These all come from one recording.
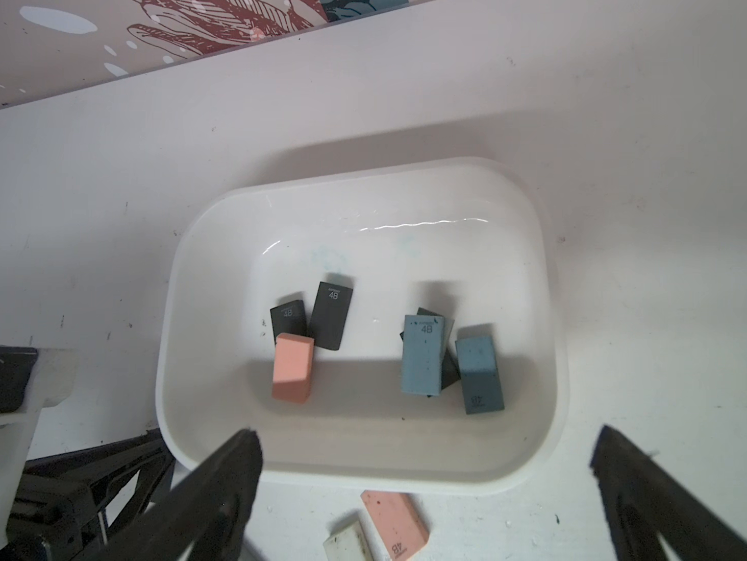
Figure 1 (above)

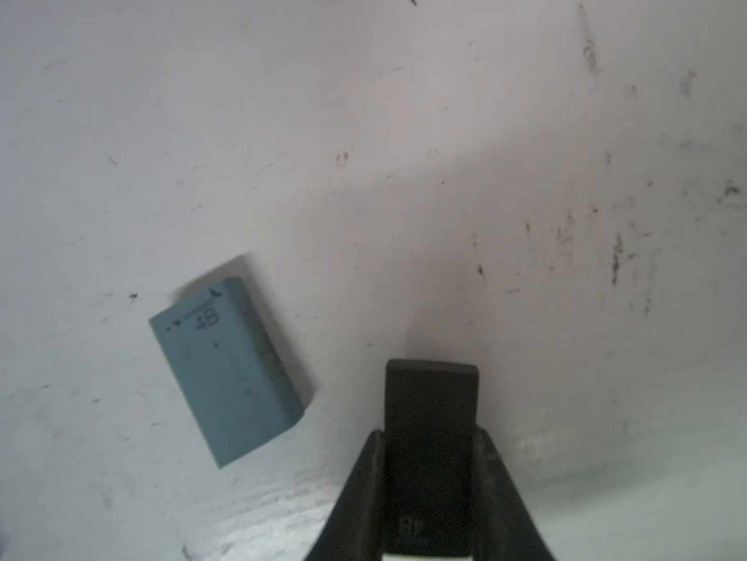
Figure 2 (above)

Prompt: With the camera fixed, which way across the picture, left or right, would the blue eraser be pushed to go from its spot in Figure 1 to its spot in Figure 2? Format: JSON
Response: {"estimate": "left"}

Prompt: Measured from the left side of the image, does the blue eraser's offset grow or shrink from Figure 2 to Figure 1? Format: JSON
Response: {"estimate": "grow"}

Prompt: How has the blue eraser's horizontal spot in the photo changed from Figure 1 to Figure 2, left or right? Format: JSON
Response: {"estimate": "left"}

